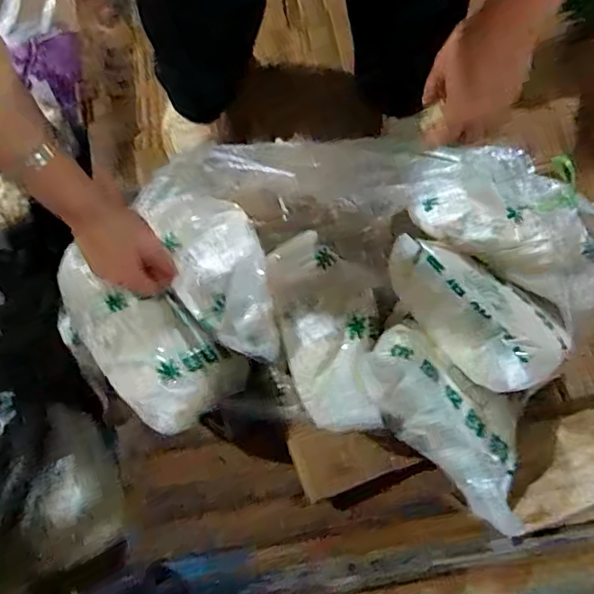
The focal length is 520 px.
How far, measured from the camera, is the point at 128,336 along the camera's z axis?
0.635 metres

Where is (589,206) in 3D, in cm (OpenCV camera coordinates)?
(36.5, -11.3, 64.3)

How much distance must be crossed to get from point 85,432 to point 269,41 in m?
0.834

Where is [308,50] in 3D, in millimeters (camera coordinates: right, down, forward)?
(19, -419, 877)

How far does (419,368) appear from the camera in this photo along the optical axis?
0.551m

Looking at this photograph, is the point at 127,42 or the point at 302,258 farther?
the point at 127,42

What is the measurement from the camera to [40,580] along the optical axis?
39.65 inches

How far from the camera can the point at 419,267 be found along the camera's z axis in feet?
1.984

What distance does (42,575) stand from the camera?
1.004m

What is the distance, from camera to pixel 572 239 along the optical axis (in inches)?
24.51

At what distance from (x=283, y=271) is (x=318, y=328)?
0.083 meters

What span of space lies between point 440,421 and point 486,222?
0.779 ft

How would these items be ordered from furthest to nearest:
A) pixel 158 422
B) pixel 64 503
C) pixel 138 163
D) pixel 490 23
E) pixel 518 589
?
pixel 64 503
pixel 138 163
pixel 158 422
pixel 518 589
pixel 490 23

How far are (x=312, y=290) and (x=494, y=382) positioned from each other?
22.6cm

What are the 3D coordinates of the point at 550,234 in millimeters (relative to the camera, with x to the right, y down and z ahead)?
(307, -76, 626)

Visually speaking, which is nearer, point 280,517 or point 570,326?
point 570,326

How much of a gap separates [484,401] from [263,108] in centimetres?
56.0

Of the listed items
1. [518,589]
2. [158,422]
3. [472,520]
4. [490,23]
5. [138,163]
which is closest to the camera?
[490,23]

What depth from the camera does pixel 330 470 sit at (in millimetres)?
692

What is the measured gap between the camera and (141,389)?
62.4 cm

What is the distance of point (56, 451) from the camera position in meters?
0.994

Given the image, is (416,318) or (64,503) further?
(64,503)

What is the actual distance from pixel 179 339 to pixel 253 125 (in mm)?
392
